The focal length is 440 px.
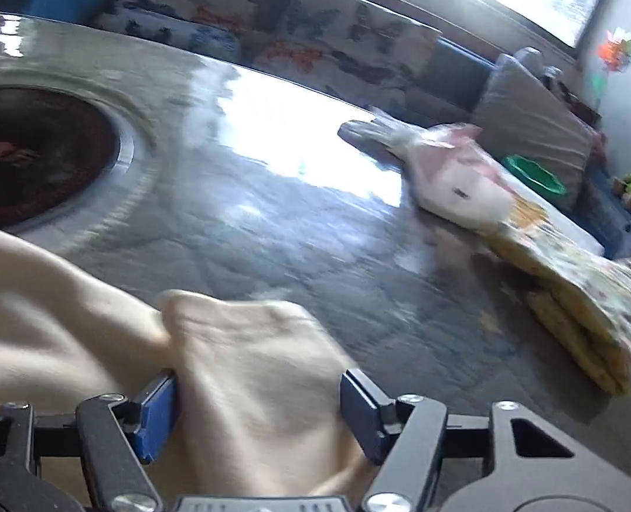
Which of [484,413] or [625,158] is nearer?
[484,413]

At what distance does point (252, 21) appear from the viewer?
5.303 feet

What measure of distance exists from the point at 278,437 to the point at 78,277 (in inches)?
3.88

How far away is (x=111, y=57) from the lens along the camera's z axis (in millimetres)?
436

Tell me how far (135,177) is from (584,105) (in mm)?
2332

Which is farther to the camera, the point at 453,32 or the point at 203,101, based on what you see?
the point at 453,32

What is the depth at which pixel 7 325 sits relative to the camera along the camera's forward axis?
0.429 ft

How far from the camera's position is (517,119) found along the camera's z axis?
1.66m

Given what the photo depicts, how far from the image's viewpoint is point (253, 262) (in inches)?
10.01

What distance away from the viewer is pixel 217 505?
0.171 ft

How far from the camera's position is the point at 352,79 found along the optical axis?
1.63 meters

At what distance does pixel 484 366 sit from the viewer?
26.0 cm

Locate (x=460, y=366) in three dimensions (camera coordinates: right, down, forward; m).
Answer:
(0.090, 0.066, 0.252)

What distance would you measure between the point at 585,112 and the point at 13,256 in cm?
248.2

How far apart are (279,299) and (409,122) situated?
5.480 ft

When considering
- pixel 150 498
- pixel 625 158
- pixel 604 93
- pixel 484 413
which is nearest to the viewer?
pixel 150 498

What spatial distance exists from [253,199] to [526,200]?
402 mm

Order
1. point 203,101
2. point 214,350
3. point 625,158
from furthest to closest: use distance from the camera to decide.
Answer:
point 625,158
point 203,101
point 214,350

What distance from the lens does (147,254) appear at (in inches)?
8.99

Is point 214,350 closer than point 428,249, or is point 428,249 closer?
point 214,350

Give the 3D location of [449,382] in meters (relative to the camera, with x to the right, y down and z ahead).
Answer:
(0.080, 0.072, 0.239)

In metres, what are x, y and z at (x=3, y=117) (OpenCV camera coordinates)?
(-0.257, -0.121, 0.283)

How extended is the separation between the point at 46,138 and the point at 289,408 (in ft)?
0.94
